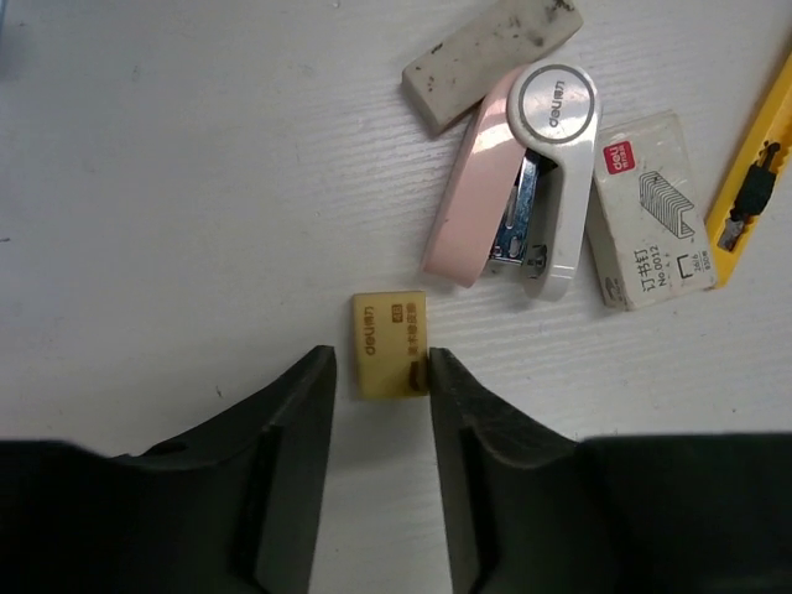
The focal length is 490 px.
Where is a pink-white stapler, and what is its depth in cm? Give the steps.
Location: (520, 175)
Endpoints: (500, 261), (538, 63)
Size in pixels = √((538 − 500)² + (261 − 63)²) = 202 px
Real size ≈ 5.5 cm
Distance = focal length × real size / size in pixels = 490 × 5.5 / 202 = 13.3 cm
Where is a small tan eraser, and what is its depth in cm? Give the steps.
Location: (387, 344)
Endpoints: (388, 293), (392, 398)
Size in pixels = √((392 − 388)² + (398 − 293)²) = 105 px
Real size ≈ 3.3 cm
Distance = focal length × real size / size in pixels = 490 × 3.3 / 105 = 15.4 cm
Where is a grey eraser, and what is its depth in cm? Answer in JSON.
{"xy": [493, 60], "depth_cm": 14.6}
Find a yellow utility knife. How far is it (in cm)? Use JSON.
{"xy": [755, 167], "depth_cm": 15.6}
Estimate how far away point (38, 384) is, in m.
0.15
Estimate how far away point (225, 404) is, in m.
0.16
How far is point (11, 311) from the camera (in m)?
0.15
